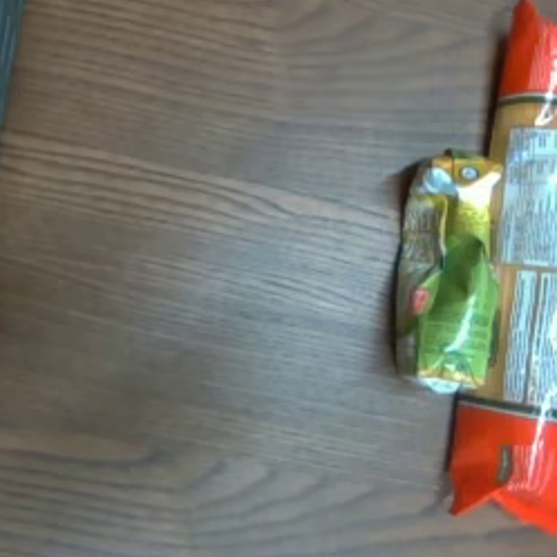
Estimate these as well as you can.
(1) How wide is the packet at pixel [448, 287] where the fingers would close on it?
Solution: Something like 5.4cm.
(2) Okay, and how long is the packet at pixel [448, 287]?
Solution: Probably 12.8cm.
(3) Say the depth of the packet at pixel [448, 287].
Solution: I'd estimate 39.2cm.
